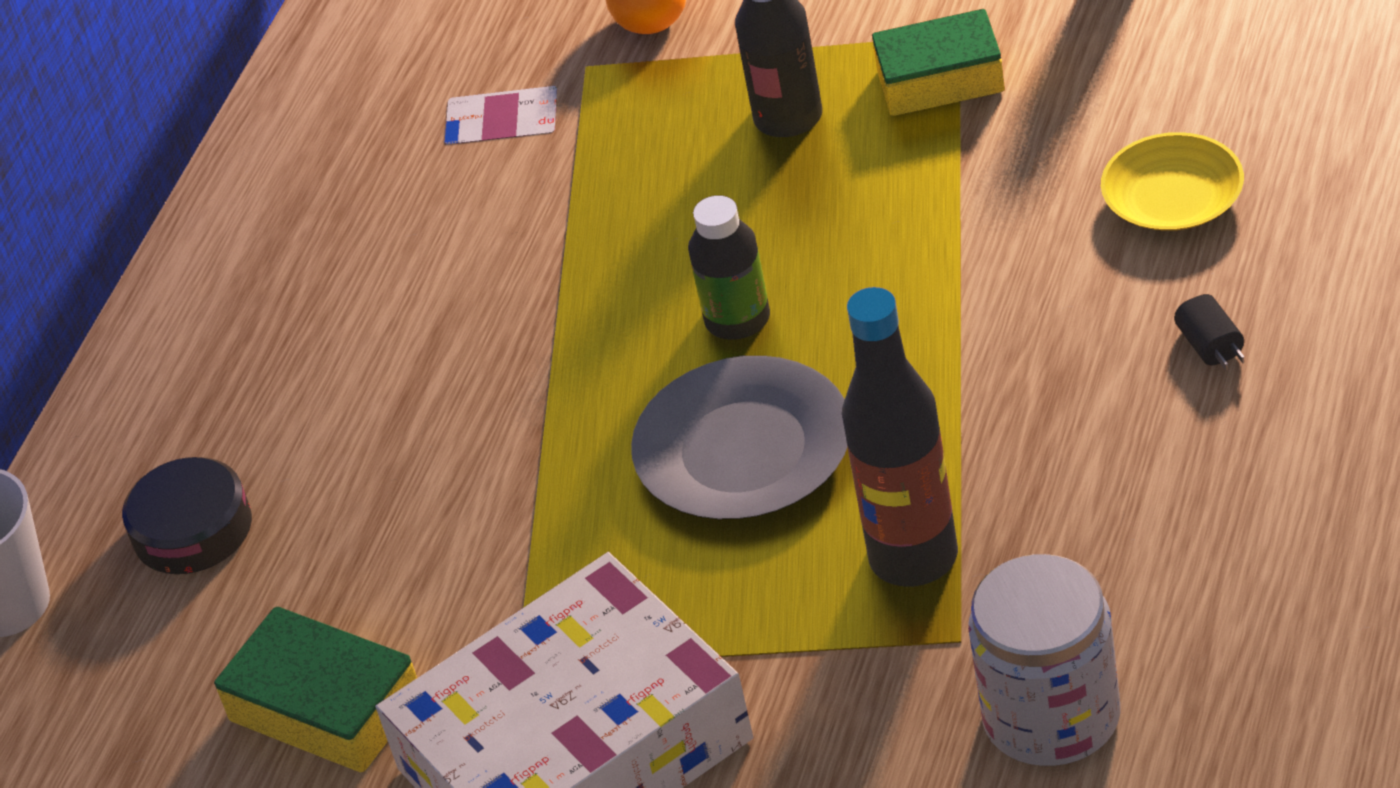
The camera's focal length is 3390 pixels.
Query: Which of the box seen at <572, 697> and the surface at <1393, 55> is at the greater distance from the camera? Reply in plain English.
Result: The surface at <1393, 55> sits farther back.
Query: Find the real distance, not the image one, between the can seen at <187, 515> and the box seen at <572, 697>. Reply in plain English.
Result: I'd say 0.36 meters.
Query: How far is the sponge seen at <313, 687> to the bottle seen at <727, 271>? Reply in plain English.
Result: Straight line: 0.42 meters.
